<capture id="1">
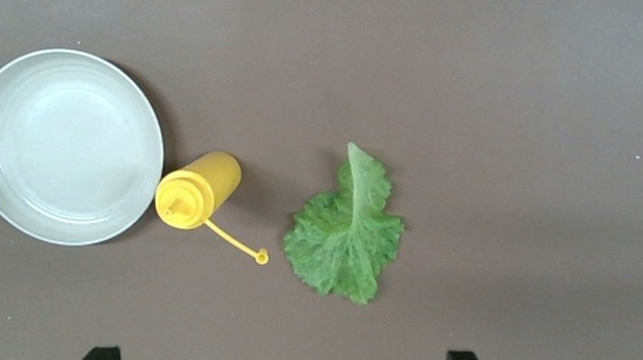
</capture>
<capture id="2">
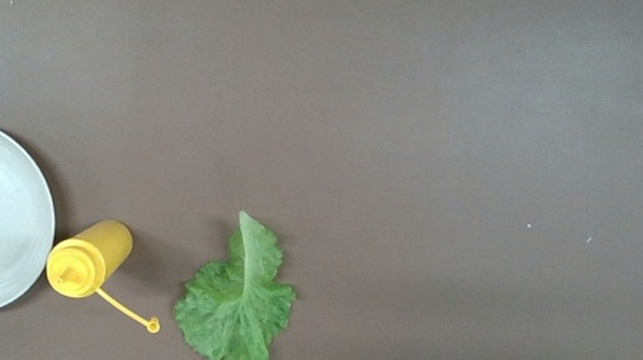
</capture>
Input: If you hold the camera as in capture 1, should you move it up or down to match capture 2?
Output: up
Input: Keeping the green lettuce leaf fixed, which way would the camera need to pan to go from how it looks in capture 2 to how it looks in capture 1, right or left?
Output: left
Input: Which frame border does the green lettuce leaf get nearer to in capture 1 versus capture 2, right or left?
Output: right
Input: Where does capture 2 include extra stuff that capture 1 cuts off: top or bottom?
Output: top
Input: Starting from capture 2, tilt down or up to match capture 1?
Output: down
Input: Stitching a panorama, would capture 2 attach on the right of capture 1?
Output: yes
